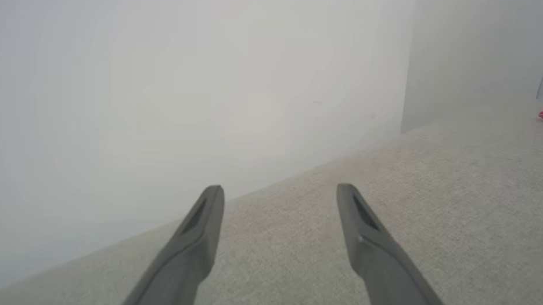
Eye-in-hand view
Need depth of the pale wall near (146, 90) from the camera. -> About 14.5 inches.
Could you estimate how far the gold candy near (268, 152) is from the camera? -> Not in frame.
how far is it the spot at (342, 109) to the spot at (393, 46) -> About 6.6 inches.
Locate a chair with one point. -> No chair in this image.
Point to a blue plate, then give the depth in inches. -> No blue plate in view.
